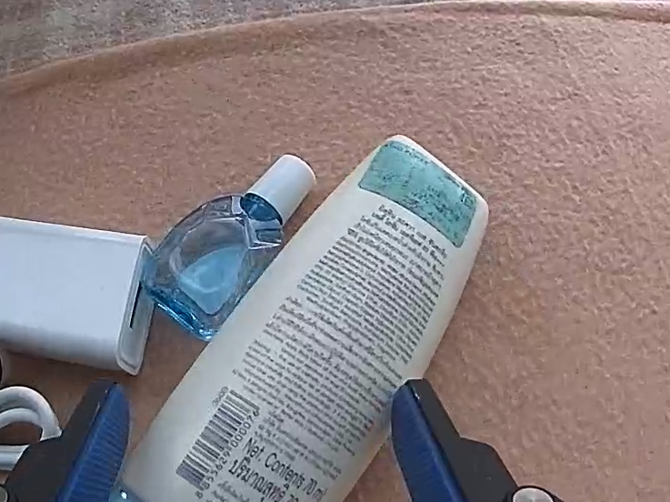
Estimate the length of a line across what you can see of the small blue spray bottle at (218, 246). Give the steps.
Actual size ≈ 5.6 cm
Endpoints: (167, 313), (290, 154)
Apparent size = √((290 - 167)² + (313 - 154)²) = 201 px
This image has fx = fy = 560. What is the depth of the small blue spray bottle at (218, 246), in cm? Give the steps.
Distance = focal length × actual size / apparent size = 560 × 5.6 / 201 = 15.6 cm
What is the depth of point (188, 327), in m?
0.142
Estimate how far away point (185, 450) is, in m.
0.109
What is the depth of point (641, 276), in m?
0.144
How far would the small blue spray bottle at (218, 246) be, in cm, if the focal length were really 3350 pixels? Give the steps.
Distance = focal length × actual size / apparent size = 3350 × 5.6 / 201 = 93.3 cm
